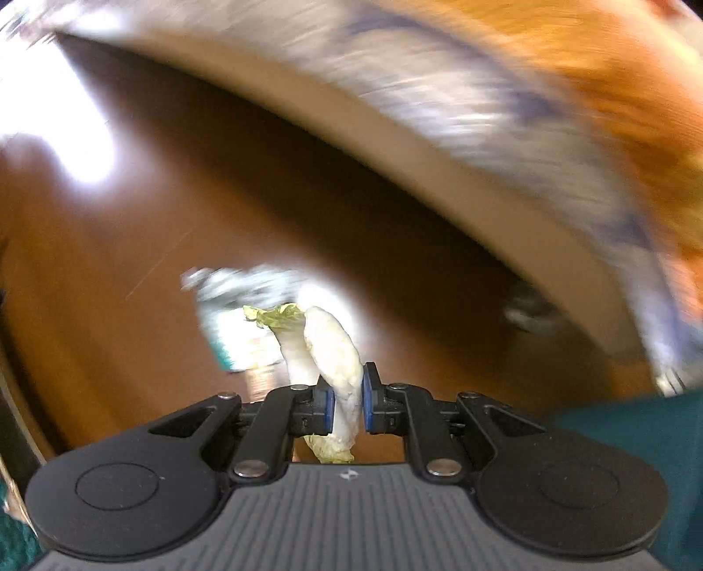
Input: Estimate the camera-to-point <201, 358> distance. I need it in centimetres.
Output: 38.3 cm.
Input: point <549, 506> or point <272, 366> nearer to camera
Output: Point <549, 506>.
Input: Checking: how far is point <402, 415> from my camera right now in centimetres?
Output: 9.7 cm.
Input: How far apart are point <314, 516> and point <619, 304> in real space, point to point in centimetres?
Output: 24.9 cm.
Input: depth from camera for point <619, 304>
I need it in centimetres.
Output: 18.2 cm.
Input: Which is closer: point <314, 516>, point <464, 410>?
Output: Point <314, 516>.
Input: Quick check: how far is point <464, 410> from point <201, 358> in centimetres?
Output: 37.2 cm.
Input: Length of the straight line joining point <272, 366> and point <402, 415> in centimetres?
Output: 31.4 cm.
